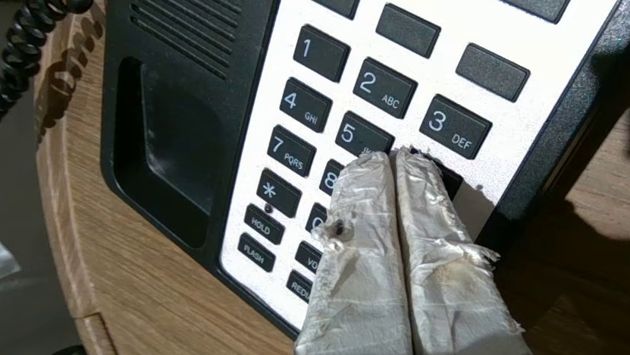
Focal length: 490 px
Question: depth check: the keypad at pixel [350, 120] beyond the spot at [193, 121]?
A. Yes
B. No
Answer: B

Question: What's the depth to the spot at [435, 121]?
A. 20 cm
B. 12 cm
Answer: B

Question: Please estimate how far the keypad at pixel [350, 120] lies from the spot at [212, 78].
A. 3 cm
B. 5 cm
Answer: B

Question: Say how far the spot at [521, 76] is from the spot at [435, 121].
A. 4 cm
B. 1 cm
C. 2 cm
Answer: C

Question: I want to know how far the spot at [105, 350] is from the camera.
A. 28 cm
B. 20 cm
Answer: A

